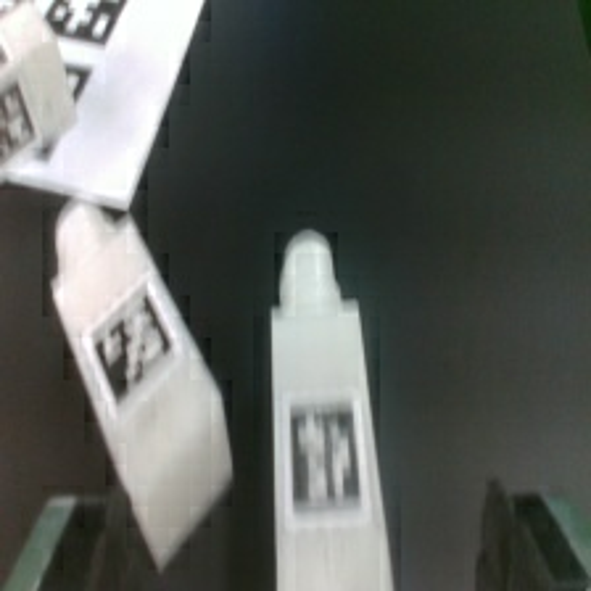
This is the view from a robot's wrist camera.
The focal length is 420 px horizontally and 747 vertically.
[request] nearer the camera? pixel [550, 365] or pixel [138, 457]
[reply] Pixel [138, 457].
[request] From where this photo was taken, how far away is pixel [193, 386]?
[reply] Roughly 13.5 cm.
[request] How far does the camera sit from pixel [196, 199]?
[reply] Roughly 20.5 cm.
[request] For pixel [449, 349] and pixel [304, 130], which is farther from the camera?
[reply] Pixel [304, 130].
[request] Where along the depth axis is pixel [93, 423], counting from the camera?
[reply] Roughly 16.4 cm.
